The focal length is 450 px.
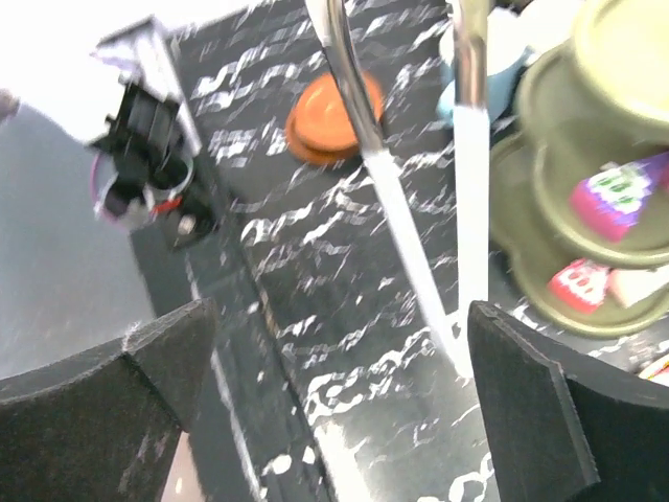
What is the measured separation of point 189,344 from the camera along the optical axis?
129 millimetres

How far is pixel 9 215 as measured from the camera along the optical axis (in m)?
0.651

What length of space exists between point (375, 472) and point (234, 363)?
188 mm

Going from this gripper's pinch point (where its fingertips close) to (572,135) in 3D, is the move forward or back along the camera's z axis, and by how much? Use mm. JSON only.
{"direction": "forward", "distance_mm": 217}

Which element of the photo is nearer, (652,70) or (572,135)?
(652,70)

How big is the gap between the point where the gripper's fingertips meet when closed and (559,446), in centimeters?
8.2

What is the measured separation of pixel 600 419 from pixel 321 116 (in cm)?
53.5

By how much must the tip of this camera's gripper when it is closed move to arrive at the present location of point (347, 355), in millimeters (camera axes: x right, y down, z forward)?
(13, 91, 331)

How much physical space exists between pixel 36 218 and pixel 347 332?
466mm

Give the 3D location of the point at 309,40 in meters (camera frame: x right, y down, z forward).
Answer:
(-0.035, -0.304, 0.659)

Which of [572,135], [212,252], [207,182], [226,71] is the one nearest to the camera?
[572,135]

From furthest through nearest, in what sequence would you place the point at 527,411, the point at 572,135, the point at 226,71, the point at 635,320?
the point at 226,71 > the point at 635,320 > the point at 572,135 > the point at 527,411

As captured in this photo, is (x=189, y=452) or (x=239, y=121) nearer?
(x=189, y=452)

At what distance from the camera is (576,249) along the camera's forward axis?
13.23 inches

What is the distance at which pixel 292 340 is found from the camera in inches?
19.63

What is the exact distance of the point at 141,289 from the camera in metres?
0.562

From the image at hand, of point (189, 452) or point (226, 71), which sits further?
point (226, 71)

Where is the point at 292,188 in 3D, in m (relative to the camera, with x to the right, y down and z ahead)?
(-0.052, -0.077, 0.571)

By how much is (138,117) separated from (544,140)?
1.293ft

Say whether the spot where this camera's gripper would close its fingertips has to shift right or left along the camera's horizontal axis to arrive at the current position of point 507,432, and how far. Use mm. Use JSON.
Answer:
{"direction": "right", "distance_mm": 41}

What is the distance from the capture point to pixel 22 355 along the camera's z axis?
56.4 centimetres

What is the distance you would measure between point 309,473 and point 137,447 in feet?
1.276

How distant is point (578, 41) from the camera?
264 mm

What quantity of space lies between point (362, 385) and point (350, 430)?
0.045 m

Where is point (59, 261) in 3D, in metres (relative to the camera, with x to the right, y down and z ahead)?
(-0.354, 0.014, 0.603)

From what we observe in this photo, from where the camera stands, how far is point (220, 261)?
0.555 meters

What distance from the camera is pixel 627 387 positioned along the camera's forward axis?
70 mm
